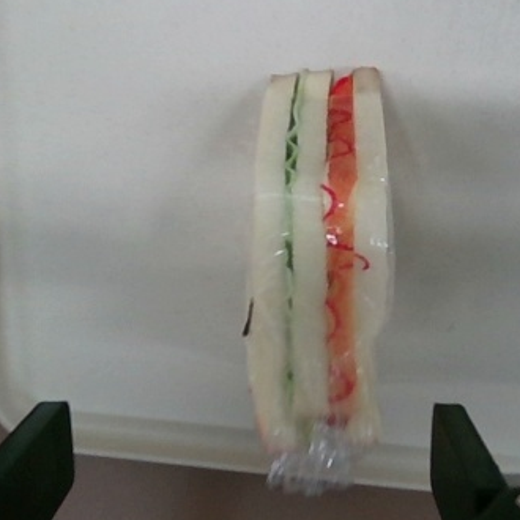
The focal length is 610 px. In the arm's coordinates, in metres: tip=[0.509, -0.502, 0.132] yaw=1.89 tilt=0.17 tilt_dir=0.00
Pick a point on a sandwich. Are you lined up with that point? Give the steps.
Sandwich: at (319, 263)
Going straight down, the gripper lands at: (272, 325)
Offset right in the image ≈ 0.016 m
Offset up in the image ≈ 0.017 m
Image right, in the arm's axes = (cos(yaw), sin(yaw)) = (cos(1.89), sin(1.89)) = (-0.314, 0.949)
Image up, in the arm's axes = (-sin(yaw), cos(yaw)) = (-0.949, -0.314)
Move = offset right * image right + offset up * image up = 0.016 * (-0.314, 0.949) + 0.017 * (-0.949, -0.314) = (-0.021, 0.010) m
Target = tip + move = (0.509, -0.502) + (-0.021, 0.010) = (0.488, -0.492) m
Distance to move = sqrt((-0.021)^2 + 0.010^2) = 0.023 m
Lined up (within 0.02 m)? 0.023 >= 0.02, so no
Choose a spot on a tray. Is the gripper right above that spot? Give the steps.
Tray: at (107, 65)
Going straight down, the gripper lands at: (272, 325)
Offset right in the image ≈ -0.077 m
Offset up in the image ≈ 0.079 m
Image right, in the arm's axes = (cos(yaw), sin(yaw)) = (cos(1.89), sin(1.89)) = (-0.314, 0.949)
Image up, in the arm's axes = (-sin(yaw), cos(yaw)) = (-0.949, -0.314)
Move = offset right * image right + offset up * image up = -0.077 * (-0.314, 0.949) + 0.079 * (-0.949, -0.314) = (-0.051, -0.098) m
Target = tip + move = (0.509, -0.502) + (-0.051, -0.098) = (0.458, -0.600) m
Distance to move = sqrt((-0.051)^2 + (-0.098)^2) = 0.110 m
Lined up (within 0.02 m)? 0.110 >= 0.02, so no
